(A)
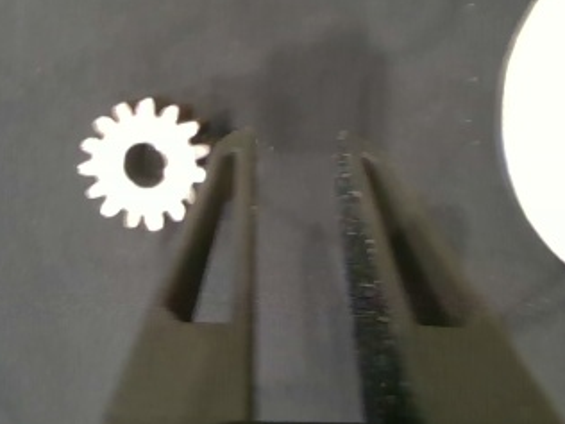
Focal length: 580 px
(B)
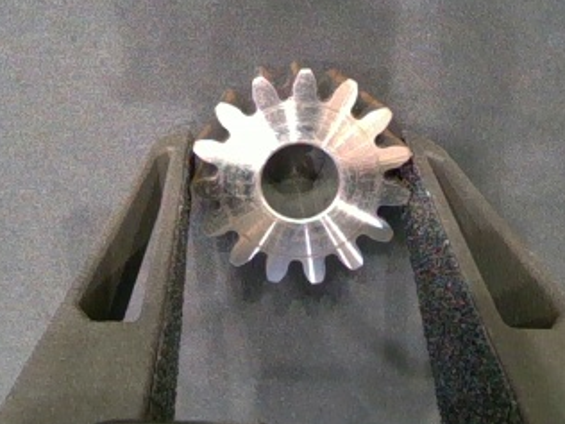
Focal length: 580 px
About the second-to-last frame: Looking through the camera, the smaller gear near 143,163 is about 0.203 meters away.
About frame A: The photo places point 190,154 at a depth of 0.194 meters.
